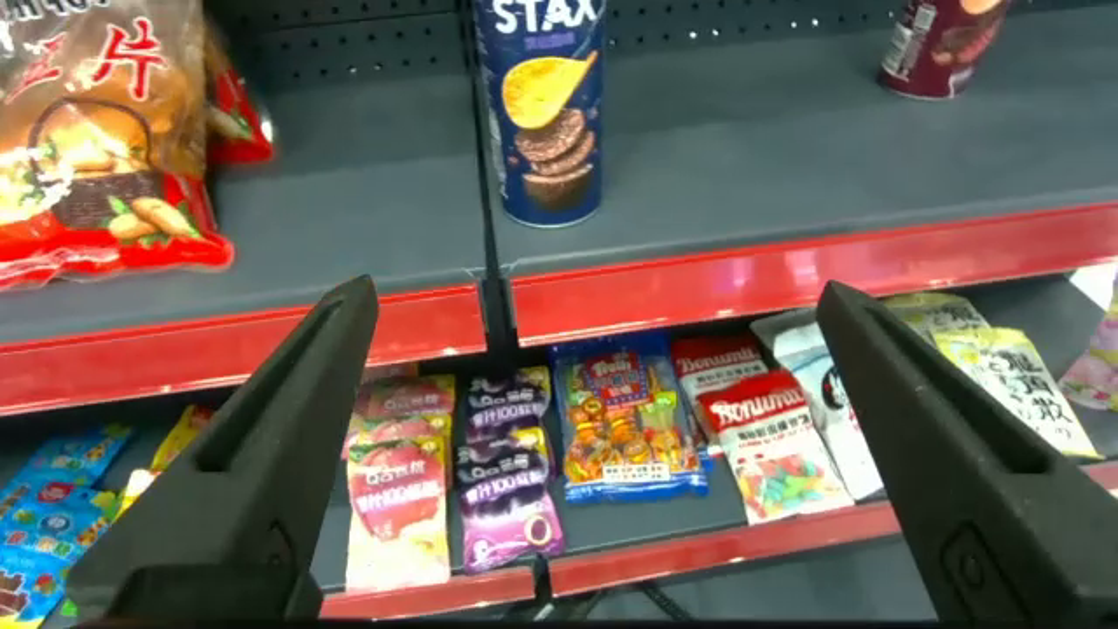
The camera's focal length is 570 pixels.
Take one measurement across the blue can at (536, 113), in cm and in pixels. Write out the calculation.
True span ~ 6.0 cm
Opposite edges: (489, 113), (600, 113)
Span in pixels = 600 - 489 = 111 px
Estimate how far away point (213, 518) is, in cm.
7.0
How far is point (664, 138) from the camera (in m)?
0.43
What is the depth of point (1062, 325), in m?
0.82
